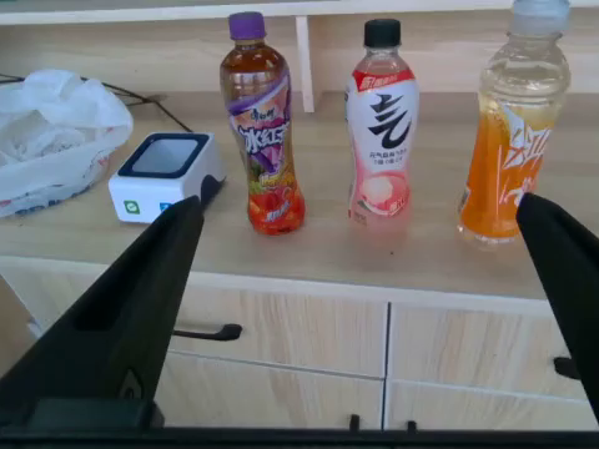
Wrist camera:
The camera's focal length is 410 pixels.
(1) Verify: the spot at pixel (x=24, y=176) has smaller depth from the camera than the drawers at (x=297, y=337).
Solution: nope
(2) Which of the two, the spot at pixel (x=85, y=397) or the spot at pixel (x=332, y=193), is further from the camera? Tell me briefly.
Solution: the spot at pixel (x=332, y=193)
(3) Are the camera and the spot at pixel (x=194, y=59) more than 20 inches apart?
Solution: yep
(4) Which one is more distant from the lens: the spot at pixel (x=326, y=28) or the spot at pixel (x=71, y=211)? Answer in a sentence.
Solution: The farther one is the spot at pixel (x=326, y=28).
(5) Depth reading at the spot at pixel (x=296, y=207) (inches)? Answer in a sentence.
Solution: That's 17.1 inches.
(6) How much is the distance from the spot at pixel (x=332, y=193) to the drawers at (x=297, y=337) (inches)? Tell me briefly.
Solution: Estimated: 6.9 inches.
